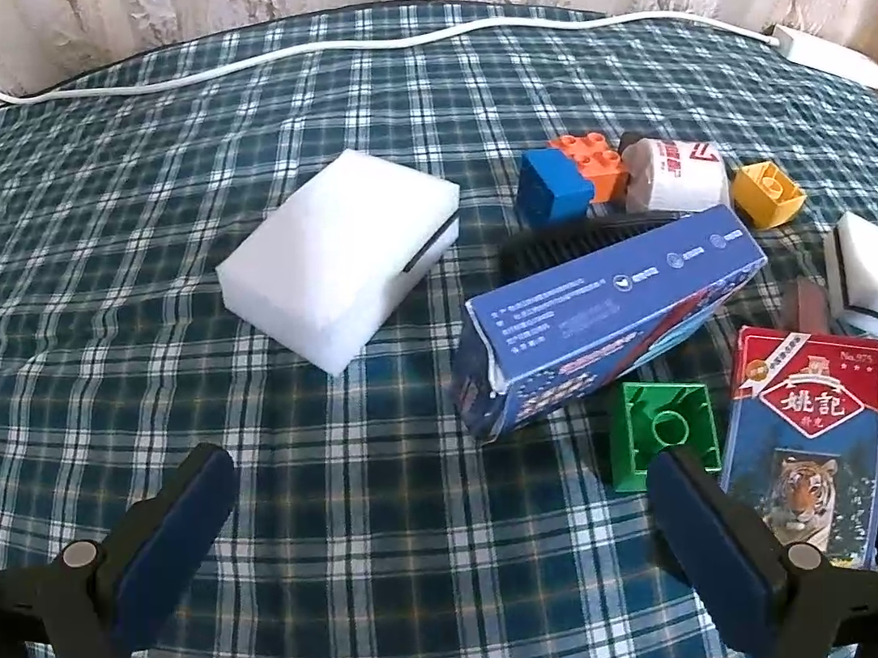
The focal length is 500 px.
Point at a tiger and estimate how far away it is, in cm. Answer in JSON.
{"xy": [808, 444], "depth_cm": 11.6}
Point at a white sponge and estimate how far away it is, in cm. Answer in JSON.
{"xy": [343, 258], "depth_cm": 17.2}
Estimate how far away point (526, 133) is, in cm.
26.8
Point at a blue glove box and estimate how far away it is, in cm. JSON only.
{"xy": [610, 323], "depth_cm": 11.9}
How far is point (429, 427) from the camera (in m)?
0.163
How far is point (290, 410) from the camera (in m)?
0.166
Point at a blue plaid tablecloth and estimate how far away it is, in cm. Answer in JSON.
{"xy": [43, 331], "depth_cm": 18.5}
